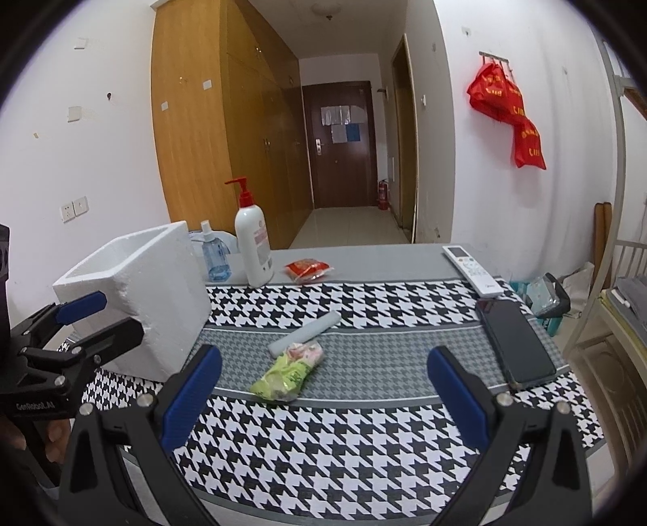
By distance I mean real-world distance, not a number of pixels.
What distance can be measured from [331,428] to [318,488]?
6.4 cm

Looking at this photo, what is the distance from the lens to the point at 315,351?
26.5cm

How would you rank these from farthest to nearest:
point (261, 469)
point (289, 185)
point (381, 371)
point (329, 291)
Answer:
point (289, 185), point (329, 291), point (381, 371), point (261, 469)

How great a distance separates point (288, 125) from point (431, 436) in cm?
304.6

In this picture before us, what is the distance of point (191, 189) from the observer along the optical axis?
1410mm

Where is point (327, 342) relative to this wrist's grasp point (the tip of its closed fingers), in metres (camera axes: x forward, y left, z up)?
(0.182, -0.004, -0.049)

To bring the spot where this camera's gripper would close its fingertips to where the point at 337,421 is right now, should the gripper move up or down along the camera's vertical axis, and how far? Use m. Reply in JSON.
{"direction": "down", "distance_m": 0.105}

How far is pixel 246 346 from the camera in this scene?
1.037 feet

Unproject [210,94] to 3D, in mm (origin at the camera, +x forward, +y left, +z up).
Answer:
(1082, 684, 1096)

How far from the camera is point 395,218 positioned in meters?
3.192

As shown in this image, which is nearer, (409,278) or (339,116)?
(409,278)

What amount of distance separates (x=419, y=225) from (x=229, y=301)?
189.1 cm

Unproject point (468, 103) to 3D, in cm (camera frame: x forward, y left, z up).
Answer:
(88.0, -74.4, 88.3)

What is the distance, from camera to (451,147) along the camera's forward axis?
3.525ft

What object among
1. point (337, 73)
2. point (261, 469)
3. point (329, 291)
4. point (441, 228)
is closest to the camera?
point (261, 469)

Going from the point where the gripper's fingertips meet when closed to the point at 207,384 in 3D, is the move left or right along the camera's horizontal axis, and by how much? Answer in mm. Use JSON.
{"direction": "left", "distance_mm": 51}

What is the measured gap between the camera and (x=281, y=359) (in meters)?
0.261

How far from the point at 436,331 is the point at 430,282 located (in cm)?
12.8

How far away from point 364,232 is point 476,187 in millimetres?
1762

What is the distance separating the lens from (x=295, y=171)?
9.400 ft

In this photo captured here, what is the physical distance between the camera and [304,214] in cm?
332.8

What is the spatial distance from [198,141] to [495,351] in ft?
5.561

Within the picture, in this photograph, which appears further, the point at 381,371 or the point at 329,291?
the point at 329,291

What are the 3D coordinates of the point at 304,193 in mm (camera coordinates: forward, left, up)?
(3309, 275, 1143)

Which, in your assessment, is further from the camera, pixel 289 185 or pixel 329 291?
pixel 289 185

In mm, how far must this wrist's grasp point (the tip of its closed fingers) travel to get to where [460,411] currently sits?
77

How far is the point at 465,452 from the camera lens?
6.07 inches
